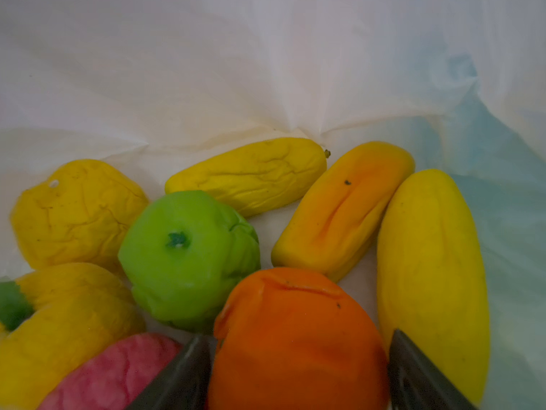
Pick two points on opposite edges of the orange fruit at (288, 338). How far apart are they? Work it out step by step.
Real span ~ 6.0 cm
Endpoints: (216, 338), (381, 338)
Apparent span = 381 - 216 = 165 px
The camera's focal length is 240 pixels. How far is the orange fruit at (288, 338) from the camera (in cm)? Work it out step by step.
Depth = focal length * real span / apparent span = 240 * 6.0 / 165 = 8.7 cm
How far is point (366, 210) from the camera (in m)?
0.14
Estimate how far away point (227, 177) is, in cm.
16.1
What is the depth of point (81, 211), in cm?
13.6
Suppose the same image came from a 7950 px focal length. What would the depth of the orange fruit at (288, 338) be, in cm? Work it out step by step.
Depth = focal length * real span / apparent span = 7950 * 6.0 / 165 = 289.1 cm
